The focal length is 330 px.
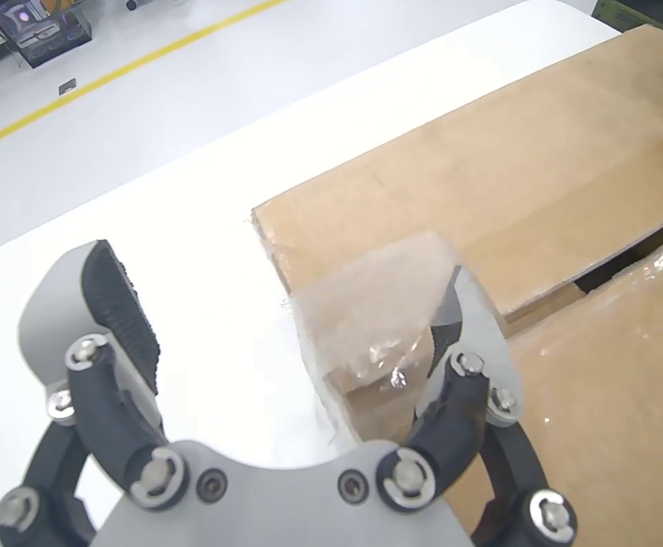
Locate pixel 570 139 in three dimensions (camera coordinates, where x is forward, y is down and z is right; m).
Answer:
(0.194, -0.075, 0.135)

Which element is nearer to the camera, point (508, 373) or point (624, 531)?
point (508, 373)

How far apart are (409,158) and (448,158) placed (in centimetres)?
2.2

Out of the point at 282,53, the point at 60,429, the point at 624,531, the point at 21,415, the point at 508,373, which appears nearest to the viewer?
the point at 60,429

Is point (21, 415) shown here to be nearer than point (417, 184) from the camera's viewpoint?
No

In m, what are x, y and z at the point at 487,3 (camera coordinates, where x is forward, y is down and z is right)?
(1.594, -1.330, 0.783)

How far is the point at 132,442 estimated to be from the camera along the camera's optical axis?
0.06m

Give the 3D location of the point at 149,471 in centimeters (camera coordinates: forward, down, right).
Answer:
(5.7, 3.6, -3.3)

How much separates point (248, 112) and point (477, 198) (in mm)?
1457

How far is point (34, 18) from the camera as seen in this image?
1.65 metres

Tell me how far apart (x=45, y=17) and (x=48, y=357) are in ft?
9.44

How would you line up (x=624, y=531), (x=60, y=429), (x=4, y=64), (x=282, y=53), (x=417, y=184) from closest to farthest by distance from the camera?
(x=60, y=429) → (x=624, y=531) → (x=417, y=184) → (x=282, y=53) → (x=4, y=64)

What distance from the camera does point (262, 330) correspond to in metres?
0.33

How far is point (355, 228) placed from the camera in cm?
18.2

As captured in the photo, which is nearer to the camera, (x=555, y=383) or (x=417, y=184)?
(x=555, y=383)

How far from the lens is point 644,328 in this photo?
0.485ft

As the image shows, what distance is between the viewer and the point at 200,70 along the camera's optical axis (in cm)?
157.8

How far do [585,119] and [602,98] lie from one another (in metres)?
0.02

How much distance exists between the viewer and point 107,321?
3.35 inches

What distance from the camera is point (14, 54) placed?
1.93m

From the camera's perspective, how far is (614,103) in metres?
0.20

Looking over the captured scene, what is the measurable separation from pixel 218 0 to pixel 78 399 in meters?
2.63

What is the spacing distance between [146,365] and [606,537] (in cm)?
16.8
